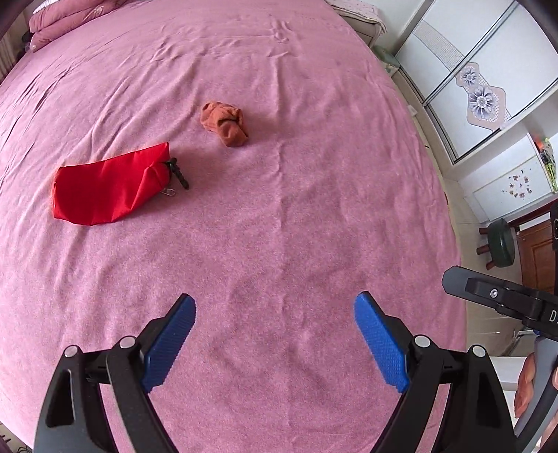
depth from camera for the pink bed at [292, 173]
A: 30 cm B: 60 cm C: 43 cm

A

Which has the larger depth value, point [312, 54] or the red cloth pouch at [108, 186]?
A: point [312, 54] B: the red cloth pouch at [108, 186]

A

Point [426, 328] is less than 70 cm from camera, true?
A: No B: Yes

B

